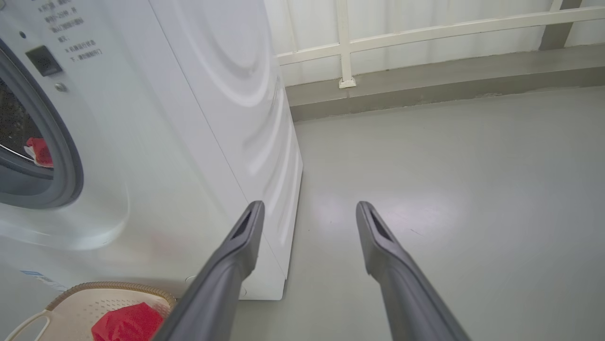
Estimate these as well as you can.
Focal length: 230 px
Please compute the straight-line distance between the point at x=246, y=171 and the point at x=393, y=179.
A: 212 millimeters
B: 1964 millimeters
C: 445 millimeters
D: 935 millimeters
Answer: C
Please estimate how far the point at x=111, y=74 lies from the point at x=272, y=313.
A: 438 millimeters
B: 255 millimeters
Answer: A
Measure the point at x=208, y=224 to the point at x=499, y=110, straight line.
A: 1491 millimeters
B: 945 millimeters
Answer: B
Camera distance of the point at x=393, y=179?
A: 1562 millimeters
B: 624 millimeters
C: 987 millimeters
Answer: B
